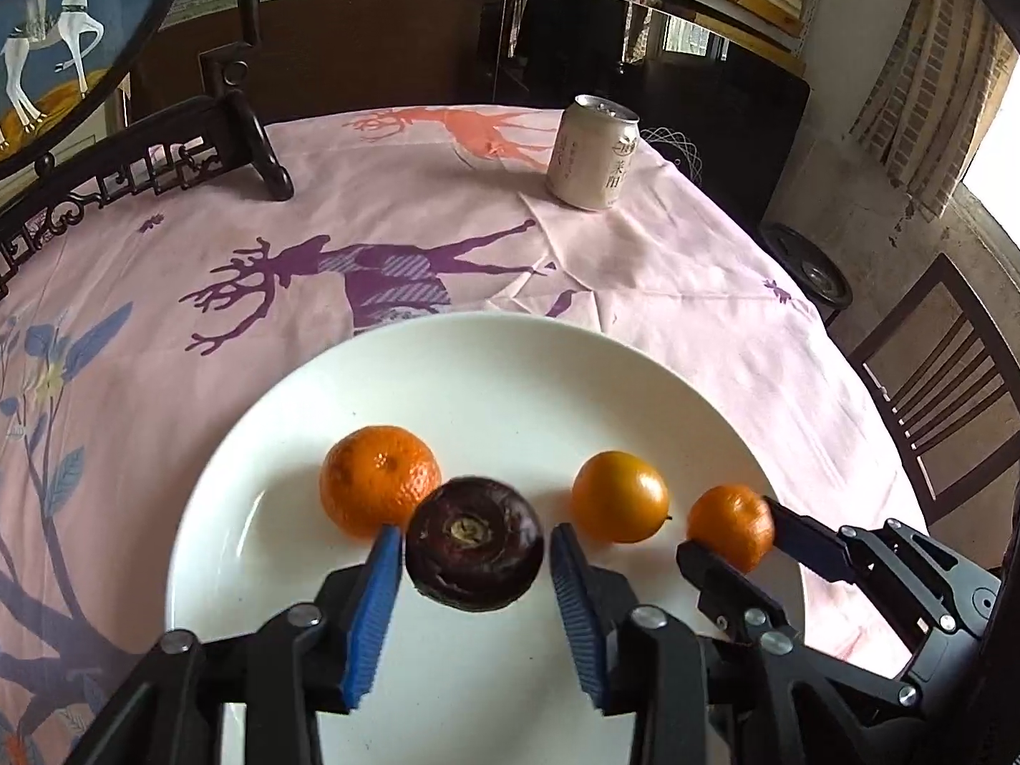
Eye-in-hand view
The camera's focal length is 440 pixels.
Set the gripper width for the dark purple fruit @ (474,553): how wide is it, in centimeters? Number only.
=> 3.7
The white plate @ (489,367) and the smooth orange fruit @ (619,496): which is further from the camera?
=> white plate
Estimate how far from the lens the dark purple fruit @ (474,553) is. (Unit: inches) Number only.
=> 4.4
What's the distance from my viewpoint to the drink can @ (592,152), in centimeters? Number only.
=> 28.4
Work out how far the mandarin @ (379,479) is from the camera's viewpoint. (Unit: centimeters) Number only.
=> 14.6
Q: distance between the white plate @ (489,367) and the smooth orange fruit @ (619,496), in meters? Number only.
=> 0.083
